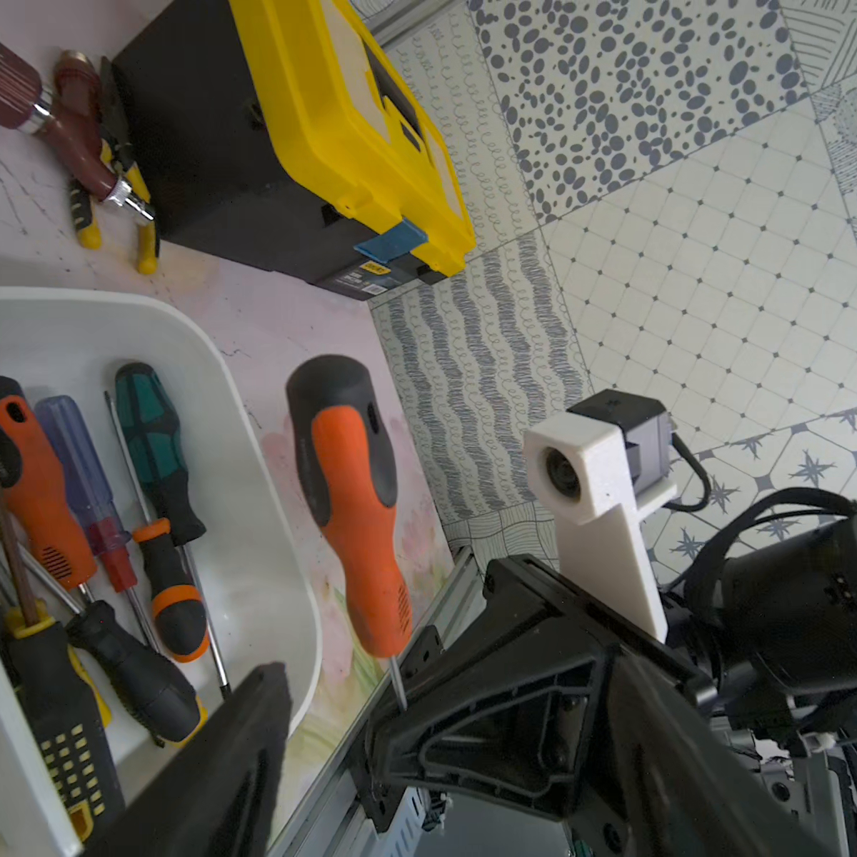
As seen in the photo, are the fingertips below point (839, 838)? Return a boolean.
False
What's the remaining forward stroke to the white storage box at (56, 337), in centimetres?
Approx. 18.6 centimetres
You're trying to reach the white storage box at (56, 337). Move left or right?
Left
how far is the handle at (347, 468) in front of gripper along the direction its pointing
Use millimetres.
Approx. 38 millimetres
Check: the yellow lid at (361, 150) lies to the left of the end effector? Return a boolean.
True
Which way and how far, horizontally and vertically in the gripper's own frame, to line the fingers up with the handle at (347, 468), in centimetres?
Left 2.5 centimetres and up 2.4 centimetres
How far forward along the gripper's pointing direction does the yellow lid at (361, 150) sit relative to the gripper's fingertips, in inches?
Approx. 12.9 inches
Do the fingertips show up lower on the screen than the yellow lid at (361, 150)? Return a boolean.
True
